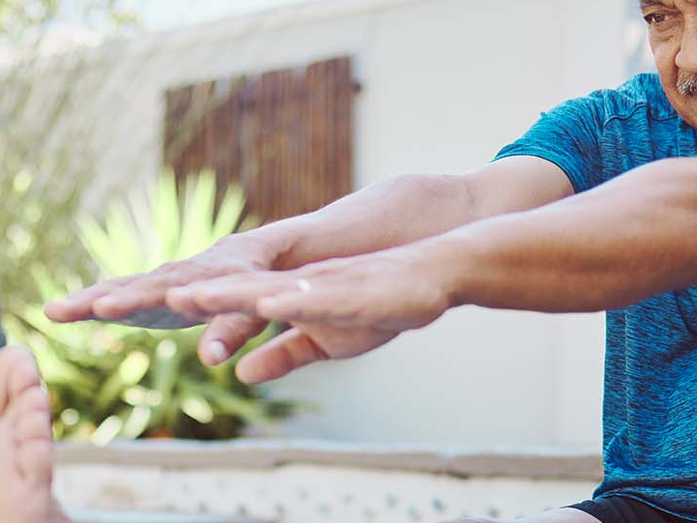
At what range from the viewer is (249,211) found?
8.92 m

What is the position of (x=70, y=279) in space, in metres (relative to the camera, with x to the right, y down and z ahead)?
(-1.42, 0.09, 7.83)

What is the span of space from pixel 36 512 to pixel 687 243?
71 cm

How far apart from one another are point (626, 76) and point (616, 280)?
532 centimetres

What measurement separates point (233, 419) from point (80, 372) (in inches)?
31.3

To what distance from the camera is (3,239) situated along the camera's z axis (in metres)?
7.50

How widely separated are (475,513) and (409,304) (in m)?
3.73

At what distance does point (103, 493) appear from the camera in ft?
20.8

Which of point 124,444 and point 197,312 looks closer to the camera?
point 197,312

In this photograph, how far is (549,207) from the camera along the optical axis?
1.60m

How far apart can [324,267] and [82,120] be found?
22.1 ft

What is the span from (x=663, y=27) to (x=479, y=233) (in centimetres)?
69

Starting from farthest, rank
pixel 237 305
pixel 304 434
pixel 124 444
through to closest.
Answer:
pixel 304 434 > pixel 124 444 > pixel 237 305

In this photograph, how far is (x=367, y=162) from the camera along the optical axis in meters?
8.48

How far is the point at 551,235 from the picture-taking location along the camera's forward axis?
5.12ft

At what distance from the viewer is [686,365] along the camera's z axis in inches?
86.8

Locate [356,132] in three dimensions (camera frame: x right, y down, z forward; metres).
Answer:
(0.03, -0.69, 8.50)

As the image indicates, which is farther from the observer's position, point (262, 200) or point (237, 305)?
point (262, 200)

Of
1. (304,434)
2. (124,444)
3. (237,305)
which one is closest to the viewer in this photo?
(237,305)

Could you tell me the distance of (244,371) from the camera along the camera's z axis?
147 cm

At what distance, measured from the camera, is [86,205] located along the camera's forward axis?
848 centimetres

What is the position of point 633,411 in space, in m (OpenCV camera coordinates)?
(0.40, 0.21, 2.27)

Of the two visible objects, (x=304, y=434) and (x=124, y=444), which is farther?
(x=304, y=434)
